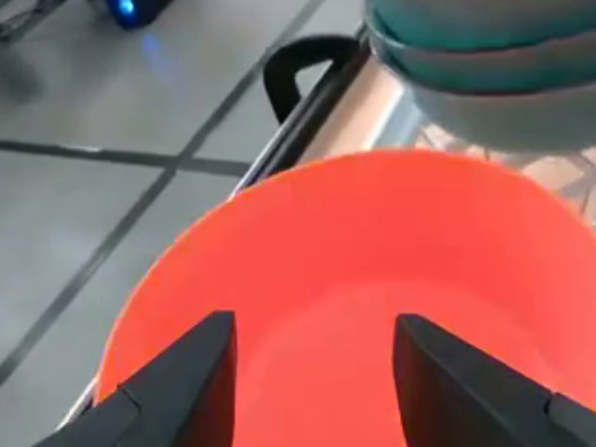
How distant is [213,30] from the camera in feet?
10.198

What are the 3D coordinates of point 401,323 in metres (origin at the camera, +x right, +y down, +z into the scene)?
(0.017, 0.017, 0.103)

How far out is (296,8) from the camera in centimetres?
298.5

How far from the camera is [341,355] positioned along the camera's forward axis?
17.5 cm

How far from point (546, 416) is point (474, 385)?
1.0cm

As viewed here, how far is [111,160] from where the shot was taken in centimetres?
249.5

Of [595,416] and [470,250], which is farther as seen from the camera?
[470,250]

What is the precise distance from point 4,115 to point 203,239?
351.1cm

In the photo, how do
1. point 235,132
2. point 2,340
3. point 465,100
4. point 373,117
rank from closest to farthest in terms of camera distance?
point 465,100 → point 373,117 → point 2,340 → point 235,132

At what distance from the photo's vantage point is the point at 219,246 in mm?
167

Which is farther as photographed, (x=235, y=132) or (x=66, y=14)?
(x=66, y=14)

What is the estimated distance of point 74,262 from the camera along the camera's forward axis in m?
2.060

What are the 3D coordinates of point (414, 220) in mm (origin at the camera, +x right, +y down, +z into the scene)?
(32, -1, 168)

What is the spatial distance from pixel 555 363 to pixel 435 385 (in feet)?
0.222

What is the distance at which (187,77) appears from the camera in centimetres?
283.3

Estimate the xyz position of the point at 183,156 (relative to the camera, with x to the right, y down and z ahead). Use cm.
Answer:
(-44.4, -25.6, 233.6)

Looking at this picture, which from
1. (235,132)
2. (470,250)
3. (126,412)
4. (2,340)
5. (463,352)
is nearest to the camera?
(126,412)

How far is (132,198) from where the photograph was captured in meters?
2.239

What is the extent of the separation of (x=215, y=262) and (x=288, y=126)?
38.1 cm

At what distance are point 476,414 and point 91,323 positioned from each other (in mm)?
1869

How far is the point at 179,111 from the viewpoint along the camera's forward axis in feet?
8.547

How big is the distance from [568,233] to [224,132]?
228.1 cm

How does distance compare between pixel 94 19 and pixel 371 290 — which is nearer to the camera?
pixel 371 290
